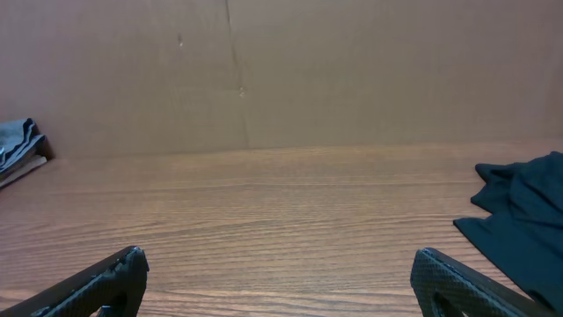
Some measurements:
Input: How much distance lies between the black T-shirt at x=523, y=216 and the spot at pixel x=482, y=110, point to point (cm)?
Output: 29.2
Input: For my depth test, please say which of the black T-shirt at x=523, y=216 and the brown cardboard wall at x=281, y=71 is the farther object.
Output: brown cardboard wall
Input: In terms of distance from the camera, by what margin does the spot at pixel x=45, y=173 exceed the spot at pixel x=137, y=187 (cm)?
Output: 8.9
Input: what is distance of the spot at pixel x=270, y=12 to the camera
Give it in cm.
Output: 51.0
Input: Check: the spot at pixel x=395, y=72 nearer than 20 cm to camera?
Output: nope
Input: does the camera sit more than 100 cm from the spot at pixel x=482, y=110
Output: nope
Input: How far into the scene is the spot at pixel x=501, y=88, counting from the camera (cm)?
Output: 54.5
Input: Tell me how far into the scene the spot at pixel x=494, y=55 sits, measured from the camera. Give it in cm.
Output: 52.0
